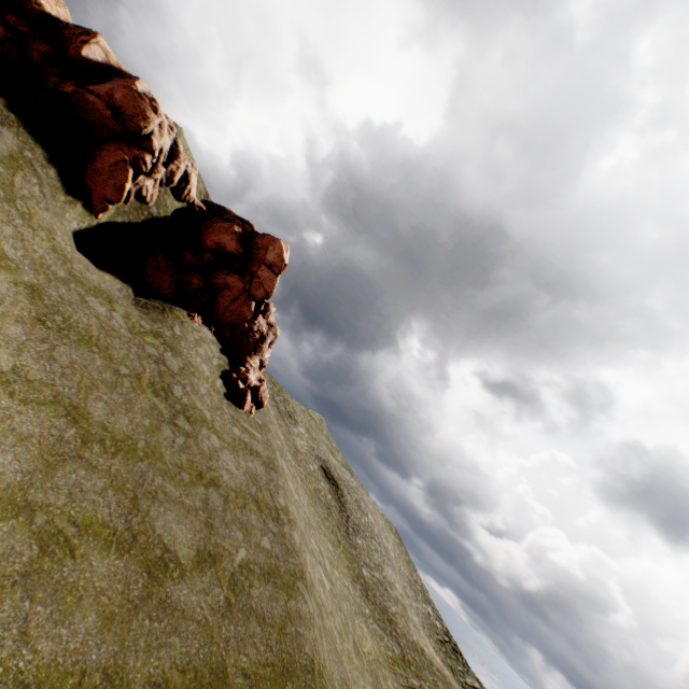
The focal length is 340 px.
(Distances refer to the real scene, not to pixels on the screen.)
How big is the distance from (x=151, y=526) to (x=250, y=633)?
4.79m

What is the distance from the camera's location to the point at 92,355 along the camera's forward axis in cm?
1261

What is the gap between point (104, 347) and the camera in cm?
1347

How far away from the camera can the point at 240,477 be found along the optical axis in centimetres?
1630

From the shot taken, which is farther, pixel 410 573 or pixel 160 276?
pixel 410 573

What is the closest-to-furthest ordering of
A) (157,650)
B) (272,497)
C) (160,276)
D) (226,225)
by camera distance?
(157,650)
(272,497)
(160,276)
(226,225)

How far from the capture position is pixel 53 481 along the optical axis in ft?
29.8

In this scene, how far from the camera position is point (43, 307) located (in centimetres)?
1162

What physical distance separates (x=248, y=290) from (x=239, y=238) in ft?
12.2

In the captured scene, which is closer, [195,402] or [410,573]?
[195,402]

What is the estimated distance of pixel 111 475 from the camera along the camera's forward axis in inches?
420

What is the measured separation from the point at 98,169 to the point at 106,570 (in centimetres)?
1672

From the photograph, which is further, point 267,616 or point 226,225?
point 226,225

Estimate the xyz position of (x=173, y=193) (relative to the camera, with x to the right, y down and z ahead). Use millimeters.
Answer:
(-10819, -9591, 21844)

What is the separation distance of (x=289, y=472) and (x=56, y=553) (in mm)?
15438

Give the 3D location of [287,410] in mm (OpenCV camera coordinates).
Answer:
(-8019, 9393, 48875)

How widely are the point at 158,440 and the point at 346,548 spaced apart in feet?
81.5

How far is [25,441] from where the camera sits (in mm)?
8906

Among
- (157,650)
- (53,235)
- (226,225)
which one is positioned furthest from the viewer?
(226,225)

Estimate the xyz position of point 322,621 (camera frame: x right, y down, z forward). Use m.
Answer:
(-0.97, 12.17, 15.12)

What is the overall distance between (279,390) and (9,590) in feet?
150

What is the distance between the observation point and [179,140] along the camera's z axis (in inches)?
846

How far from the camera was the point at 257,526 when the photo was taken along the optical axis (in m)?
15.0
